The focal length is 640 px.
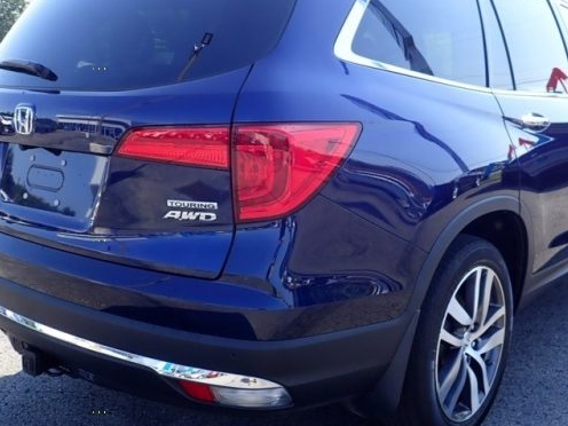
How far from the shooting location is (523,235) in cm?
269

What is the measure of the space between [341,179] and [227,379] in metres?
0.64

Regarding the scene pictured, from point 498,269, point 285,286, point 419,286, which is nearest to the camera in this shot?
point 285,286

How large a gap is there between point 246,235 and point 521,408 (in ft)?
5.58

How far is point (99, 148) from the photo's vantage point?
1.91m

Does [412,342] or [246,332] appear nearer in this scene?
[246,332]

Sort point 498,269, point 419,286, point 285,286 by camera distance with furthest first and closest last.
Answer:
1. point 498,269
2. point 419,286
3. point 285,286

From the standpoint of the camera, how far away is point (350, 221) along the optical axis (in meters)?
1.83

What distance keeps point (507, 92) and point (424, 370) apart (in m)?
1.22

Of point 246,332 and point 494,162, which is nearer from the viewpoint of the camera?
point 246,332

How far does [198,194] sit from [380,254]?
571 mm

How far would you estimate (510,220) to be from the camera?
263 centimetres

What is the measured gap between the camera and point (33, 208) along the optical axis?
2148 mm

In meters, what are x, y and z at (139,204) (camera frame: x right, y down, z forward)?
(-0.41, -0.03, 1.84)

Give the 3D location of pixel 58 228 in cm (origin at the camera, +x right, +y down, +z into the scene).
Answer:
(-69, 5, 203)

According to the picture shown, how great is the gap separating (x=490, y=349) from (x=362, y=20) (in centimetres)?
143

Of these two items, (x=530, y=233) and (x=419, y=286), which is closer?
(x=419, y=286)

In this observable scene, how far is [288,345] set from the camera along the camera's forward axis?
177 cm

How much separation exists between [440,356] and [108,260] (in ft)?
4.16

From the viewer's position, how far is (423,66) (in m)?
2.23

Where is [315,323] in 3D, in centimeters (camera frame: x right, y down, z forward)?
(9, 31, 181)

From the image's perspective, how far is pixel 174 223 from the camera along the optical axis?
1800 mm

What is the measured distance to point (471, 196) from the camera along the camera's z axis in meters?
2.22
